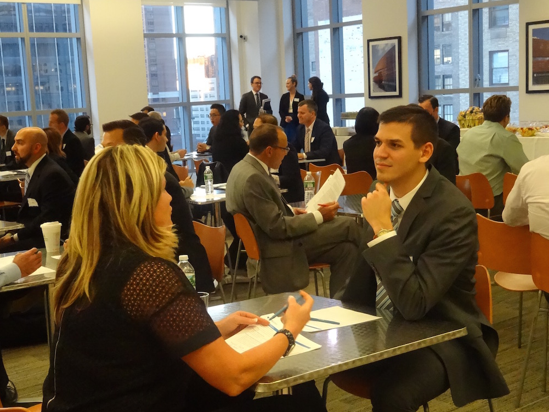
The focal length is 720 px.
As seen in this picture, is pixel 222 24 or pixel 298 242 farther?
pixel 222 24

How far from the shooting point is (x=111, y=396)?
168cm

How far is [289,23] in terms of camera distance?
44.8ft

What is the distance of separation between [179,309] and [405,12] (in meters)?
10.2

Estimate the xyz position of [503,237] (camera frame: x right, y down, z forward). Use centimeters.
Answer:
(112, 15, 359)

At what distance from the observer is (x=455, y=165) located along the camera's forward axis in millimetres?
5973

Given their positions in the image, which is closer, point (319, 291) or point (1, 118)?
point (319, 291)

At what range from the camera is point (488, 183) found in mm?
5800

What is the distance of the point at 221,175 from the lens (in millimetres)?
7140

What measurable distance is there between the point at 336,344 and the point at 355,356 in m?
0.14

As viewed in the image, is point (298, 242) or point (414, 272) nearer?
point (414, 272)

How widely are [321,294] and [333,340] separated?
3.54 metres

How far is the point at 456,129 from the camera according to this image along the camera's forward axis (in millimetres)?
6947

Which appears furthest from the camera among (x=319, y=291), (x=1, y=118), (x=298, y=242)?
(x=1, y=118)

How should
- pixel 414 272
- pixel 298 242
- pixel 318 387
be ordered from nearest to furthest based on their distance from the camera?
pixel 414 272
pixel 318 387
pixel 298 242

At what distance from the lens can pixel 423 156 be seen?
2.45m

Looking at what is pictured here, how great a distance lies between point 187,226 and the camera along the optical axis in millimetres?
4047

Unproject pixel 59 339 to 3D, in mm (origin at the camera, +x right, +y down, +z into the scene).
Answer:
(-521, 324, 1729)

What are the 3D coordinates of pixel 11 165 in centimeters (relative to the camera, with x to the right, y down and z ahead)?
(-331, -50, 899)

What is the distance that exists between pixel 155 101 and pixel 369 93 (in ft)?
13.0

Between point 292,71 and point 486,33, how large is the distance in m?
4.14

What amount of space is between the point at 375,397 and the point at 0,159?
8.60 meters

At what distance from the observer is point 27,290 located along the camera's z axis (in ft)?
11.5
